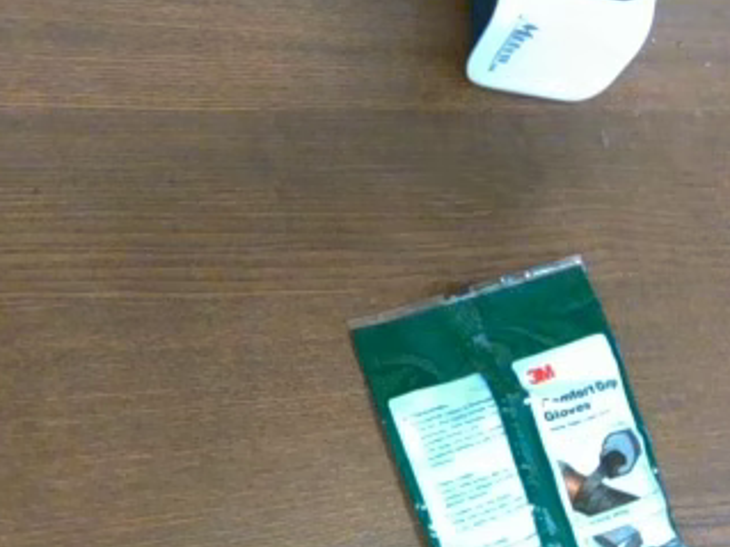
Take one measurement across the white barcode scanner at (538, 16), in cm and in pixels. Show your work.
True size ≈ 9.5 cm
Endpoints: (472, 16), (653, 16)
Size in the image = 653 - 472 = 181 px
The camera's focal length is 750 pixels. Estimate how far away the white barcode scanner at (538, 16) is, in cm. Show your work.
Depth = focal length · true size / size in the image = 750 · 9.5 / 181 = 39.4 cm
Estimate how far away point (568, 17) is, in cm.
38.9
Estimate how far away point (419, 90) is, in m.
0.428
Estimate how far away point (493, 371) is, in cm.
37.9
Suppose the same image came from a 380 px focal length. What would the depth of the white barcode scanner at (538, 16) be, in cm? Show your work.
Depth = focal length · true size / size in the image = 380 · 9.5 / 181 = 19.9 cm
